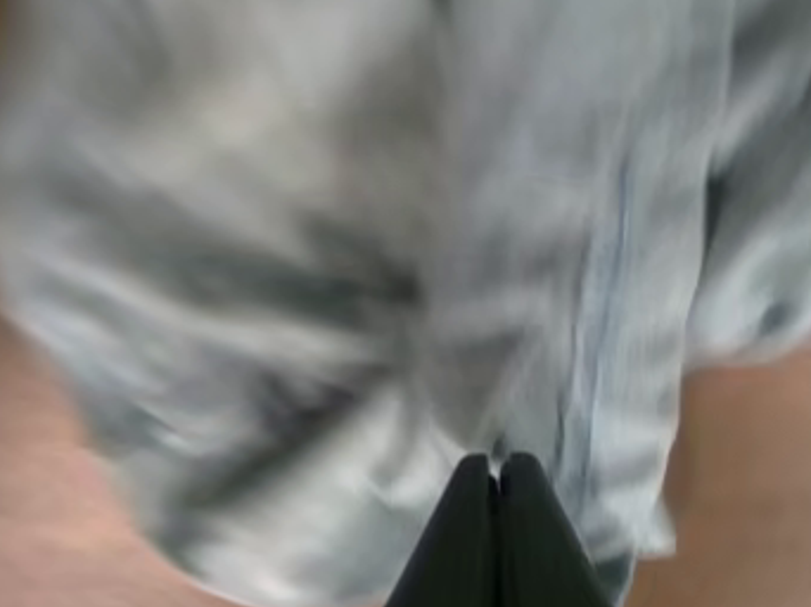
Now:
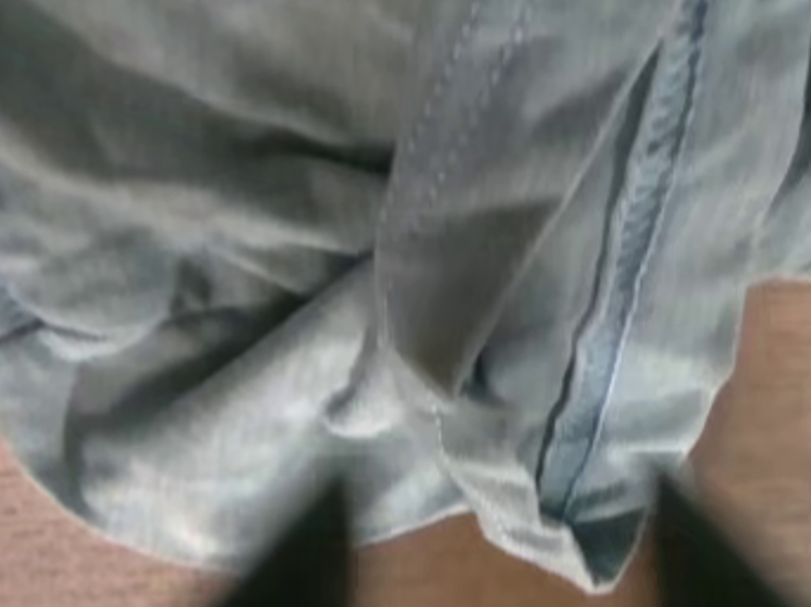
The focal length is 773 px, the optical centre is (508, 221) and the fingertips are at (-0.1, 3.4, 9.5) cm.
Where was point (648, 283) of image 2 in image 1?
[608, 371]
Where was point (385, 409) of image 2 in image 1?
[421, 475]
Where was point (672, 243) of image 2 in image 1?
[621, 341]
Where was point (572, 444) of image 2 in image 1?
[569, 496]
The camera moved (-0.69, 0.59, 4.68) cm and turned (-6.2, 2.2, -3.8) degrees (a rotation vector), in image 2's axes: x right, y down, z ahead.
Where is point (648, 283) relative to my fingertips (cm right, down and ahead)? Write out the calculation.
In image 1: (608, 371)
Lens distortion: small
Corrected for the turn = (608, 371) rotated by (6.2, -2.2, 3.8) degrees = (569, 290)
Parallax in x = 569 - 648 = -79 px
Pixels from centre = 569 - 508 = 61 px
Depth = (focal length * move right - pixels from centre * move ahead) / parallax = (773 * (-0.69) - 61 * 4.68) / (-79) = (-533.37 - 285.48) / (-79) = -818.85 / (-79) = 10.4 cm
Right of the camera = (x - centre x) * depth / focal length = (648 - 508) * 10.4 / 773 = 1.9 cm
Down from the camera = (y - centre y) * depth / focal length = (283 - 221) * 10.4 / 773 = 0.8 cm
From the fingertips = (right, down, depth) - fingertips = (1.9, 0.8, 10.4) - (-0.1, 3.4, 9.5) = (2.0, -2.6, 0.9) cm
Would the fingertips close on that exact spot? no
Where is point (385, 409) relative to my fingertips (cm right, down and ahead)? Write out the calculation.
In image 1: (421, 475)
Lens distortion: small, but the point shifts too little to triangulate reliably
Depth by eye ≈ 13.0 cm
Right of the camera = (x - centre x) * depth / focal length = (385 - 508) * 13.0 / 773 = -2.1 cm
Down from the camera = (y - centre y) * depth / focal length = (409 - 221) * 13.0 / 773 = 3.2 cm
From the fingertips = (right, down, depth) - fingertips = (-2.1, 3.2, 13.0) - (-0.1, 3.4, 9.5) = (-2.0, -0.2, 3.5) cm
Would the fingertips close on that exact spot? no
